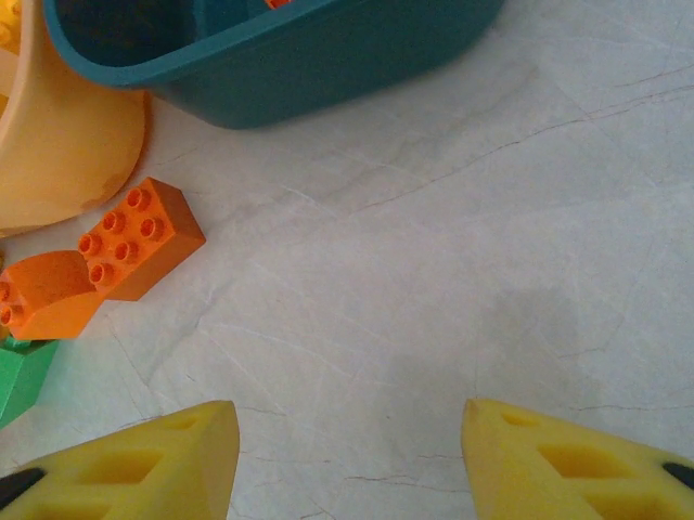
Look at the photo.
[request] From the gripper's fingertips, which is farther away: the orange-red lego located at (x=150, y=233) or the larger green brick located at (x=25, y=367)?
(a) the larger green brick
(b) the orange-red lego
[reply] a
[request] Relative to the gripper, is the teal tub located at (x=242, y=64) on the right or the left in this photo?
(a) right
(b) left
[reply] b
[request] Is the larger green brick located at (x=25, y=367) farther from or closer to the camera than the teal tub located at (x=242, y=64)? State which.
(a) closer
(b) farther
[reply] b
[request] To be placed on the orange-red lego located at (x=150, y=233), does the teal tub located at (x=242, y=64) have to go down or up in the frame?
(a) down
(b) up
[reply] a
